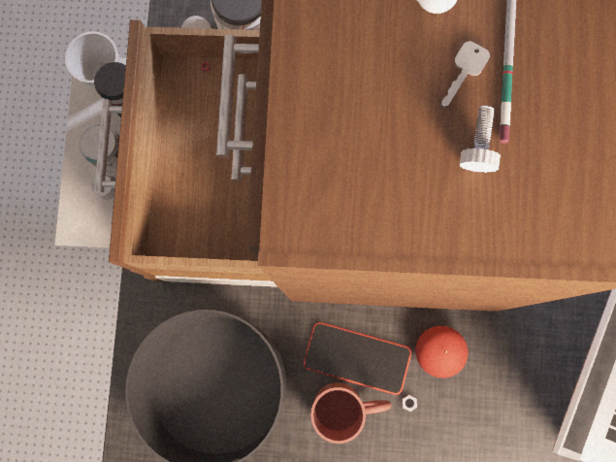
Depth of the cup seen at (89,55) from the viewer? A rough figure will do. ~1093 mm
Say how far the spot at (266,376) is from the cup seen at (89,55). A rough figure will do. ~534 mm
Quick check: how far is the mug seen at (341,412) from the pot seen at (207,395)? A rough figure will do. ~190 mm
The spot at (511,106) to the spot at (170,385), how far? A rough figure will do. ~661 mm
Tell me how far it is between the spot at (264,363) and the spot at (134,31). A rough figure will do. ~483 mm
